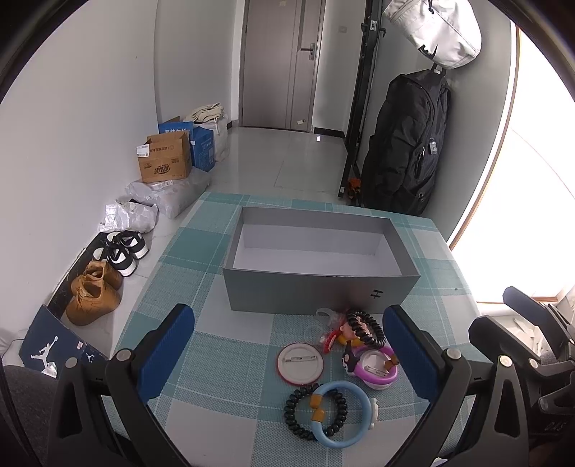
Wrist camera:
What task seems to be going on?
The gripper seems to be about to sort the small items on the table into the grey box.
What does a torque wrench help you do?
It helps you tighten a bolt to a set torque.
The surface at (231, 74) is how far from the camera? A rough figure will do.
186 centimeters
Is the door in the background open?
No, it's closed.
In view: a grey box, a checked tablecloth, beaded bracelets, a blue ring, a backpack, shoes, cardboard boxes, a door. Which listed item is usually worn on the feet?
Shoes
